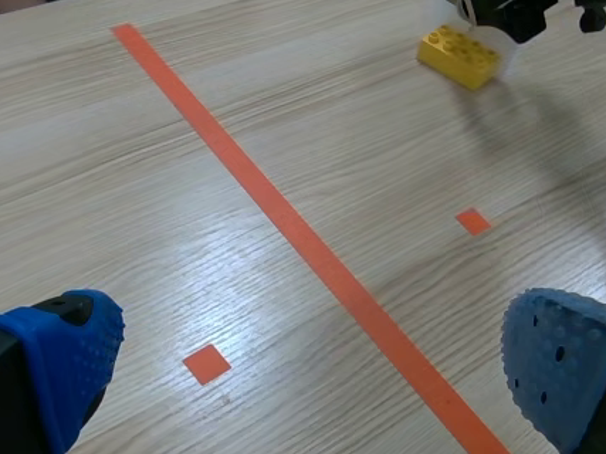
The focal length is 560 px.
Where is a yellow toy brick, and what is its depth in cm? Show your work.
Pixel: (454, 54)
Opposite edges: (424, 38), (493, 76)
Size in pixels = √((493 - 424)² + (76 - 38)²) = 79 px
True size ≈ 6.8 cm
Depth = focal length · true size / size in pixels = 560 · 6.8 / 79 = 48.2 cm
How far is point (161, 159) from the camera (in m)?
0.406
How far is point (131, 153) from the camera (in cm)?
40.7
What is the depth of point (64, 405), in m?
0.099
